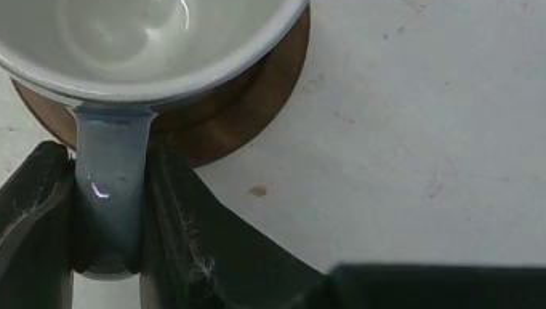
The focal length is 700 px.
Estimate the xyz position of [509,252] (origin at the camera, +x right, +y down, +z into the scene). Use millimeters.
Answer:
(64, 26, 217)

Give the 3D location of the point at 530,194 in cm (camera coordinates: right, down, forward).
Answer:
(7.1, 1.0, 21.8)

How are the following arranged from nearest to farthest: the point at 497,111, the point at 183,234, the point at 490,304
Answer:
the point at 490,304 → the point at 183,234 → the point at 497,111

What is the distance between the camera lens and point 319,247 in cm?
20.9

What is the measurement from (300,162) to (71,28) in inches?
3.31

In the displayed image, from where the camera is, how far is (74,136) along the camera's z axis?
19.4 cm

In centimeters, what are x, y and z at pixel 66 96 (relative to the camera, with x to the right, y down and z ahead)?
(-3.3, -0.9, 10.7)

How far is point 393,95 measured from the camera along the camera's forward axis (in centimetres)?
21.3

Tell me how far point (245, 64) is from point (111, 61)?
5.1cm

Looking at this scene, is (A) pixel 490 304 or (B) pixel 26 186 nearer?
(A) pixel 490 304

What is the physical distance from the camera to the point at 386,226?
0.212 meters

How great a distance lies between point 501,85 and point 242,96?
0.247 ft

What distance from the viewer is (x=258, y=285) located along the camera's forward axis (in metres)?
0.079

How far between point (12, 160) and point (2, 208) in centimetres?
10.3

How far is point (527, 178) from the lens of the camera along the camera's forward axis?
0.218m

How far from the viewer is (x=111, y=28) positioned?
0.501ft

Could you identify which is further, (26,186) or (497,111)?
(497,111)

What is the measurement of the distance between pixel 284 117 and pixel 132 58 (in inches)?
2.59

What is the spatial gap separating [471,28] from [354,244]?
7.2 centimetres

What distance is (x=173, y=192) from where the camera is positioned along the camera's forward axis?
4.43 inches

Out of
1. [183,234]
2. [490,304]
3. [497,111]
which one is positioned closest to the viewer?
[490,304]

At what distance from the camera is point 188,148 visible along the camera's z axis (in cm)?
19.9
